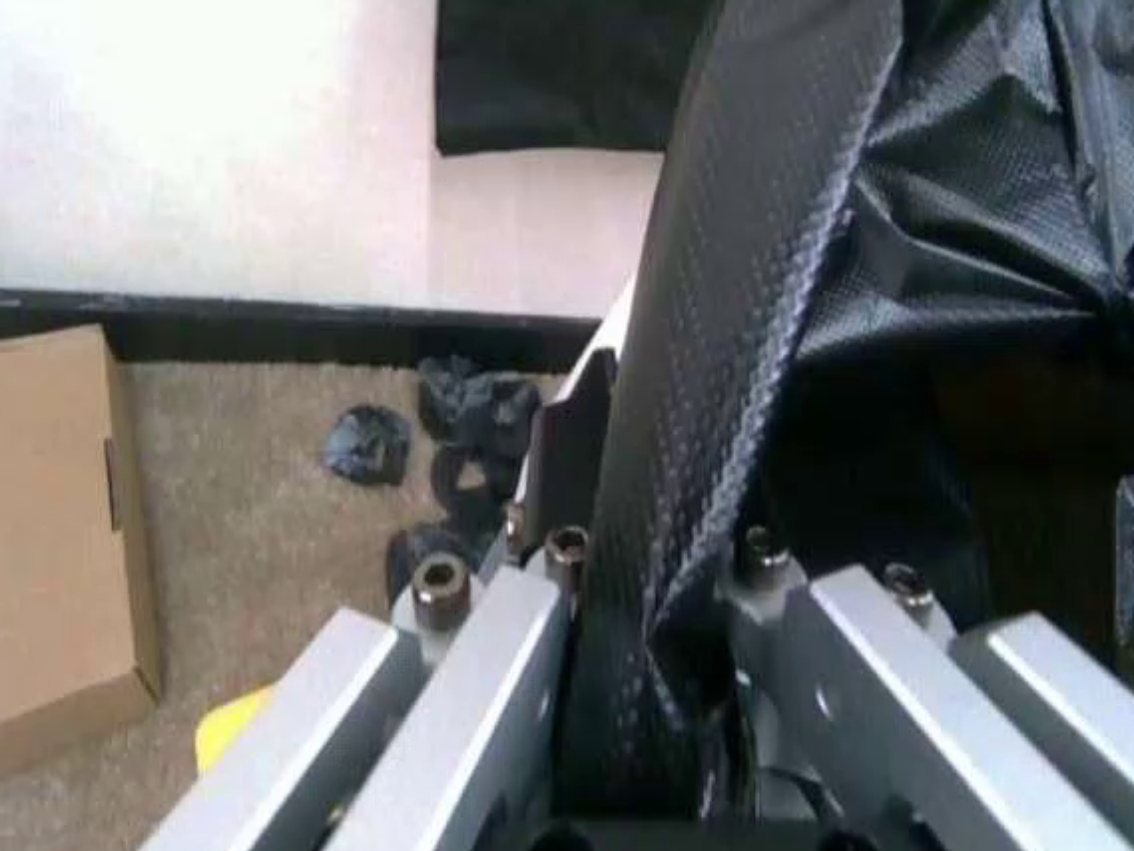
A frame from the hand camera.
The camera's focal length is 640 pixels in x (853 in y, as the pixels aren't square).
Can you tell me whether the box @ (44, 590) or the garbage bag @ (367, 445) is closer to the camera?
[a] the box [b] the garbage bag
[a]
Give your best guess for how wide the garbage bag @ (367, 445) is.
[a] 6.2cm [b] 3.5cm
[a]
